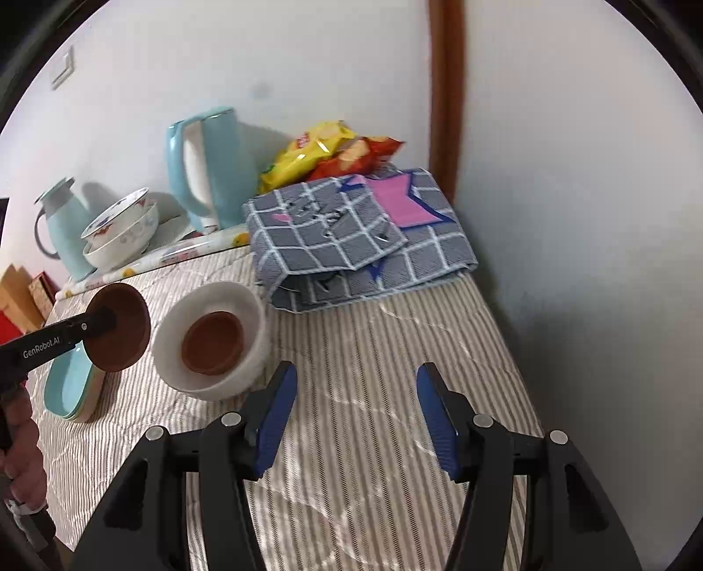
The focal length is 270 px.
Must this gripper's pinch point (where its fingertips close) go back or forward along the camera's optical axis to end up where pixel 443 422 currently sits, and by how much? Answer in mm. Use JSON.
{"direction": "back", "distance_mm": 54}

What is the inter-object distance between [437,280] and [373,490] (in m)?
0.23

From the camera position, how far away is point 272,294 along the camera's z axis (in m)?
0.25

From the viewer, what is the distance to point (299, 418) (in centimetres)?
22.0

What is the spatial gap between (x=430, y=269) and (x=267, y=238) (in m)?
0.19

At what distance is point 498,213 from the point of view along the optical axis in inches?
15.76

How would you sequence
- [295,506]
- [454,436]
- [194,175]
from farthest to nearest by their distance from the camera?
1. [194,175]
2. [295,506]
3. [454,436]

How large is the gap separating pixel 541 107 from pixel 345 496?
1.532ft

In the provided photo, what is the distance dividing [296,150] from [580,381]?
55.2 centimetres

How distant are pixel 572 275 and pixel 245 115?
0.59 metres

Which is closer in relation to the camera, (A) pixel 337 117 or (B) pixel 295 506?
(B) pixel 295 506

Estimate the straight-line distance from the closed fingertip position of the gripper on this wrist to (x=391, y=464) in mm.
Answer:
120

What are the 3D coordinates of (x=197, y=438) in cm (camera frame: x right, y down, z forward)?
(-5.0, 4.3, 6.5)

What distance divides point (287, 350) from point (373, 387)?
9.5 cm

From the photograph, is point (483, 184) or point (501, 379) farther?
point (483, 184)

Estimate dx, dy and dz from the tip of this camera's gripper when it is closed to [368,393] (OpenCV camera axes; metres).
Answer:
(0.009, 0.049, 0.104)

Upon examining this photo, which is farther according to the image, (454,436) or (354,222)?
(354,222)

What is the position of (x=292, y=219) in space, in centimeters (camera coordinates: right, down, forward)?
(-8.3, -10.1, 32.7)

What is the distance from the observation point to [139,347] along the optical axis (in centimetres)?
15.0

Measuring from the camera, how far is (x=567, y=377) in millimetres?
275

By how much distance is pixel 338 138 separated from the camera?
1.199 ft

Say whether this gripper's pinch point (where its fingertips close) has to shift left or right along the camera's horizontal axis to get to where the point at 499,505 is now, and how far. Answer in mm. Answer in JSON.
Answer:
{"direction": "right", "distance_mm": 29}

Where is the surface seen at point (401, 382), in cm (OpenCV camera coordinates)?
(4.1, 7.7, 23.9)

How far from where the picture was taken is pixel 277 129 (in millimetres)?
430

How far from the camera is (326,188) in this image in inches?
13.05

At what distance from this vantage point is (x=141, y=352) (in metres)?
0.15

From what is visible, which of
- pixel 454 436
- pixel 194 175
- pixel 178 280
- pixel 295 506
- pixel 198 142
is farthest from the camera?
pixel 178 280
